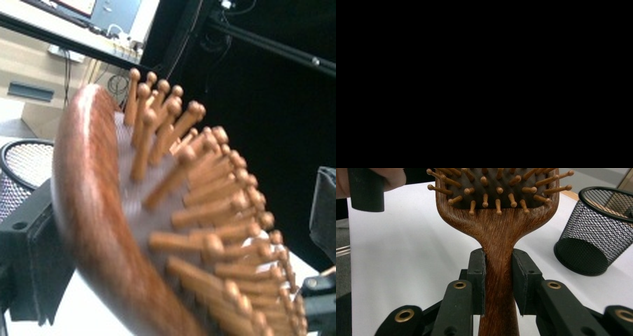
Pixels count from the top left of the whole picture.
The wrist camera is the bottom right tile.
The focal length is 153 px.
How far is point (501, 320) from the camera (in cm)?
8.0
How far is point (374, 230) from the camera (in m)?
0.263
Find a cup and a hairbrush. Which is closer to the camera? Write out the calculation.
Cup: pixel (597, 231), depth ≈ 18.0 cm
Hairbrush: pixel (495, 227), depth ≈ 8.5 cm
Compare the depths: 8.5 < 18.0
Closer: hairbrush
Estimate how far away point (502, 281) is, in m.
0.084
